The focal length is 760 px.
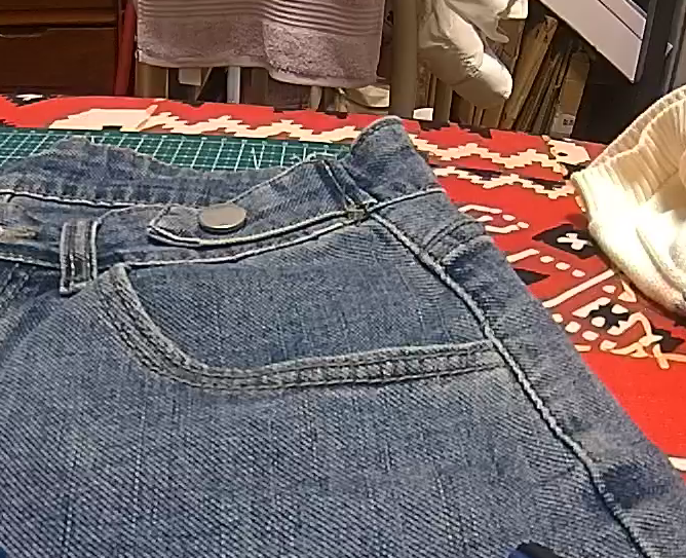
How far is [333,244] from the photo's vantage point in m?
0.256

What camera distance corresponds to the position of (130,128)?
390mm

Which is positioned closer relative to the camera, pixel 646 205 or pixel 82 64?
pixel 646 205

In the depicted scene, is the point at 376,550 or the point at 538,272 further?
the point at 538,272

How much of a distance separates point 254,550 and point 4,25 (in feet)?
5.553

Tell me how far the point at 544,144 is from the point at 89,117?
0.253m

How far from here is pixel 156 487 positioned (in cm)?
16.2

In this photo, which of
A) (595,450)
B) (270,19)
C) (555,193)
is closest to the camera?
(595,450)

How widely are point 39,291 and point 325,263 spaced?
91 mm

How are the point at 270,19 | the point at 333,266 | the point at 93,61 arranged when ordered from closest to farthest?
the point at 333,266 < the point at 270,19 < the point at 93,61

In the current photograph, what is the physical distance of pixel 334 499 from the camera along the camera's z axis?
16.6 centimetres

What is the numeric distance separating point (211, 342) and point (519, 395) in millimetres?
86

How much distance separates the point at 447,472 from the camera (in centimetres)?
17.6

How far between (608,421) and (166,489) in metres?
0.116

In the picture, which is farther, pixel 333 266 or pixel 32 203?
pixel 32 203

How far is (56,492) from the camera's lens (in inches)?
6.13

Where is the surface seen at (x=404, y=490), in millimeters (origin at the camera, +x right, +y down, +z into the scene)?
(15, 48, 170)

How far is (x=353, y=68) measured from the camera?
81.5 centimetres

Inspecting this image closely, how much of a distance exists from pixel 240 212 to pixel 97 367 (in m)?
0.096

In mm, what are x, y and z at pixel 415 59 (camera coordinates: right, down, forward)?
(84, -248, 835)

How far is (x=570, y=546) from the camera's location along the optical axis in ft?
0.523

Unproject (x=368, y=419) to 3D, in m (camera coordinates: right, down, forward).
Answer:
(0.006, 0.034, 0.186)

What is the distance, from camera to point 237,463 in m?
0.170
